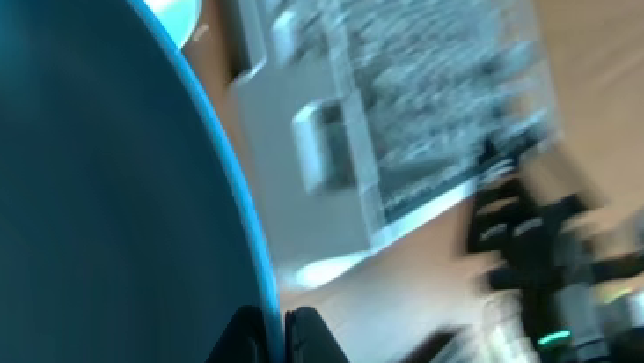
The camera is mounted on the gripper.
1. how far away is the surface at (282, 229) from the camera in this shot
442 millimeters
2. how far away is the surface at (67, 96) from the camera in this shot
113 millimeters
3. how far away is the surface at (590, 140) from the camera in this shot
943 millimeters
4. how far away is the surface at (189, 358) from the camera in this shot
115 millimeters
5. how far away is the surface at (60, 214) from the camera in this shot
122 millimeters
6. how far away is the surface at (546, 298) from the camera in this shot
384 millimeters
